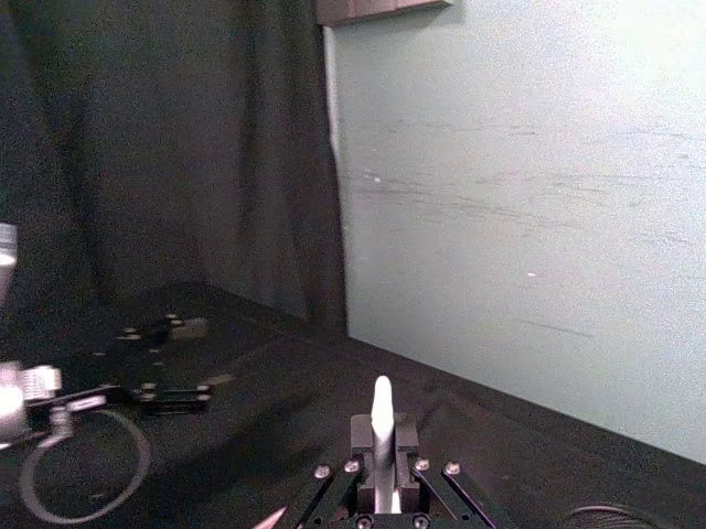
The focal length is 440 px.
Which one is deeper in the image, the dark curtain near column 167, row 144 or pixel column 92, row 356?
dark curtain near column 167, row 144
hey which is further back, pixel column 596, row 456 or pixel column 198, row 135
pixel column 198, row 135
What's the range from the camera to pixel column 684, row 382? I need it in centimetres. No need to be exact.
66
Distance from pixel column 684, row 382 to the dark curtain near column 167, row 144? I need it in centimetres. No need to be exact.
94
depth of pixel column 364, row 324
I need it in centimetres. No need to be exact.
103
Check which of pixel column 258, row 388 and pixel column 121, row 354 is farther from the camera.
pixel column 258, row 388
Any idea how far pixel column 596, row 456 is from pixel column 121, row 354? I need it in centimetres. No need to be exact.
45
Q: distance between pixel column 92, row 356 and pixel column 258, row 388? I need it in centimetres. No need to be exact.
21
